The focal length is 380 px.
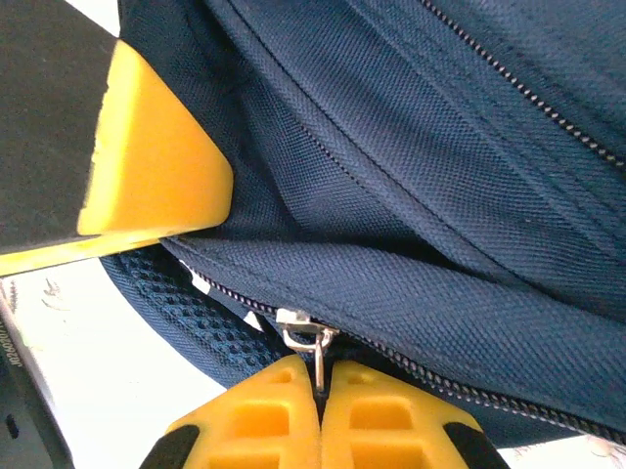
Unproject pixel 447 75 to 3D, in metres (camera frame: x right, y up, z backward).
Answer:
(0.027, 0.032, -0.077)

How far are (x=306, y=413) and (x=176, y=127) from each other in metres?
0.059

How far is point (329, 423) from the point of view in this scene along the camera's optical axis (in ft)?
0.207

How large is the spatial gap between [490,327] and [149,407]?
212 mm

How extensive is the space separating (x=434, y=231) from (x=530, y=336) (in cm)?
2.4

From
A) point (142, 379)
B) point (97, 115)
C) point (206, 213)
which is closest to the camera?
point (97, 115)

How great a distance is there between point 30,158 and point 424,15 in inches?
3.02

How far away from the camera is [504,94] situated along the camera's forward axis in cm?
7.3

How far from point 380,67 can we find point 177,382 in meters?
0.200

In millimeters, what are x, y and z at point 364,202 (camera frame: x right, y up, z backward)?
(11, 7, -86)

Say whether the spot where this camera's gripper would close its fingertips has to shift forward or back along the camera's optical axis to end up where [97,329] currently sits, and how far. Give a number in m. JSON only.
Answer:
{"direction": "forward", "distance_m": 0.145}

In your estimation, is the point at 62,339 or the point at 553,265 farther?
the point at 62,339

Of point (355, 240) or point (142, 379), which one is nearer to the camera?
point (355, 240)

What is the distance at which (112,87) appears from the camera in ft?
0.208

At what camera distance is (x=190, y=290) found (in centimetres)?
10.9

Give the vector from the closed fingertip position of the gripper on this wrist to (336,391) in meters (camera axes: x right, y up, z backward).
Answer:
(0.003, 0.005, 0.019)

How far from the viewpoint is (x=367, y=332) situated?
2.88 inches

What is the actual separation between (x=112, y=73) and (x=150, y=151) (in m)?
0.014

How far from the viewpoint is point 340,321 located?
0.076m

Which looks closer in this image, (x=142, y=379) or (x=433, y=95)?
(x=433, y=95)

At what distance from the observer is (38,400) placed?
0.781 ft

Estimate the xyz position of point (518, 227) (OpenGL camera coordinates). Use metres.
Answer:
(0.038, 0.001, -0.071)

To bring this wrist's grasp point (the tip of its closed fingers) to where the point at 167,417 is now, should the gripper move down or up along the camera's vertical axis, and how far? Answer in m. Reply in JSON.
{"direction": "down", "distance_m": 0.067}

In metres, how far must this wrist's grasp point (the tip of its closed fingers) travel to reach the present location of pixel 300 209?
0.042

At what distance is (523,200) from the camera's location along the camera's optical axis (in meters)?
0.072

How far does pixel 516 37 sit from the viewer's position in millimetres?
69

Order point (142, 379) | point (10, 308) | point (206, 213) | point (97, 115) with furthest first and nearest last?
1. point (10, 308)
2. point (142, 379)
3. point (206, 213)
4. point (97, 115)
